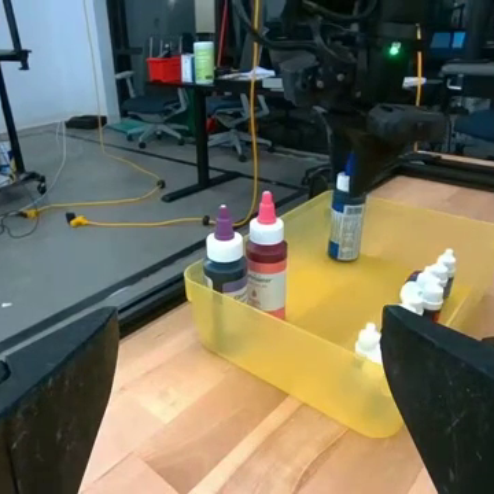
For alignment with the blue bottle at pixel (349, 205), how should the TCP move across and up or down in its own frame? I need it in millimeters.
Shift 133 millimeters to the right and 57 millimeters down.
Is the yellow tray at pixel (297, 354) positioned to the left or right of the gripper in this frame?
That's right.
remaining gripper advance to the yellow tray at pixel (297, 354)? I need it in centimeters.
16.4 centimeters along the approach axis.
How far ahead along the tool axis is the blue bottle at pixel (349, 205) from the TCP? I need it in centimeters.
Around 35.6 centimeters to go.
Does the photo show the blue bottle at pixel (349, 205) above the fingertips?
Yes.
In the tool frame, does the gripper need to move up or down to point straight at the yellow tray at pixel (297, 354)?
Shift down.
